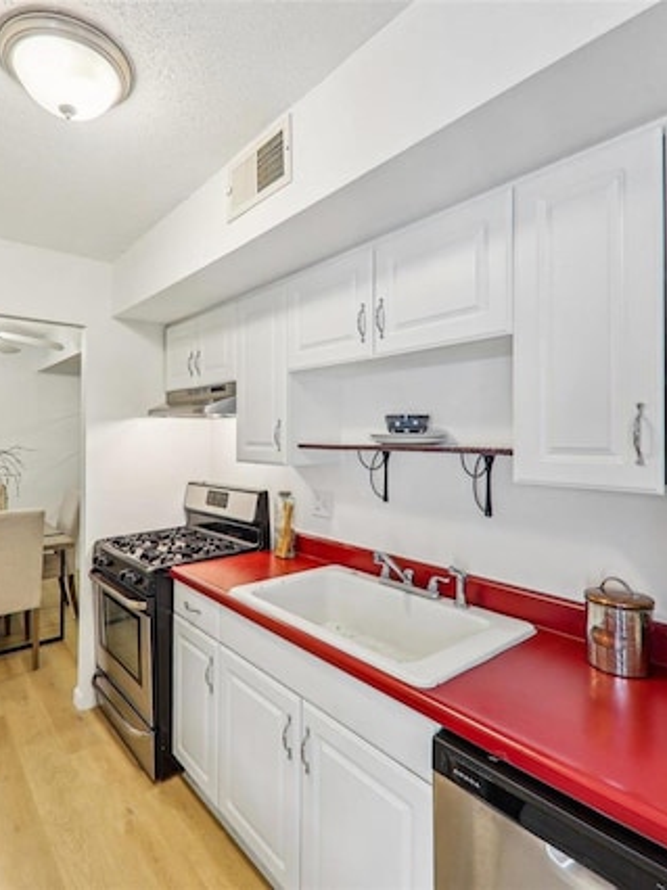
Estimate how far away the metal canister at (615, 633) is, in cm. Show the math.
Edges: (619, 577), (619, 677)
True size ≈ 24.3 cm
Apparent size = 677 − 577 = 100 px
Focal length ≈ 510 px
Depth = focal length × true size / apparent size = 510 × 24.3 / 100 = 123.9 cm
